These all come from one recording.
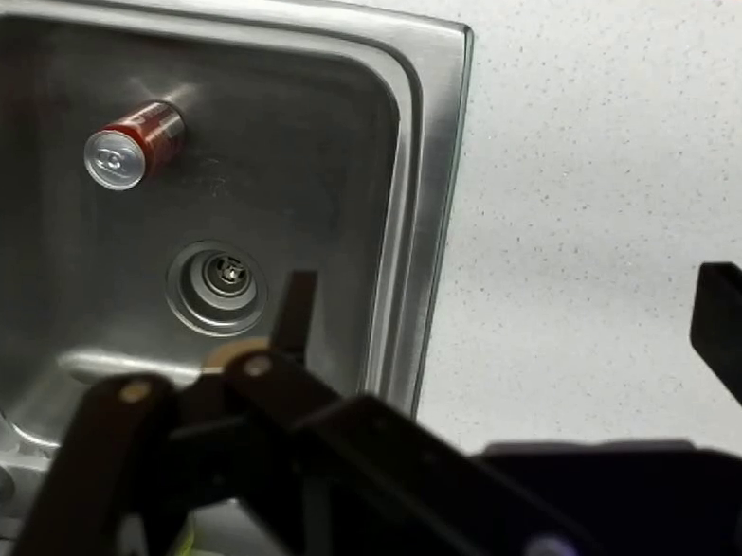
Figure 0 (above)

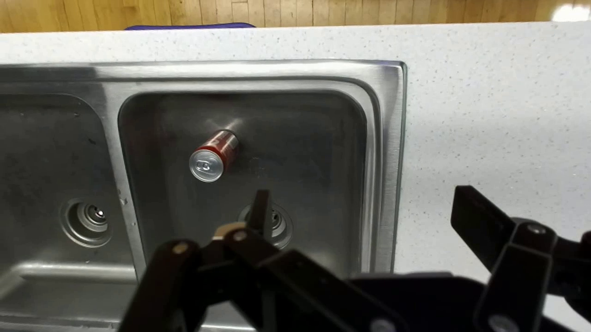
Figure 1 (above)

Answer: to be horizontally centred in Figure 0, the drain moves right.
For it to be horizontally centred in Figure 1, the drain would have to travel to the right.
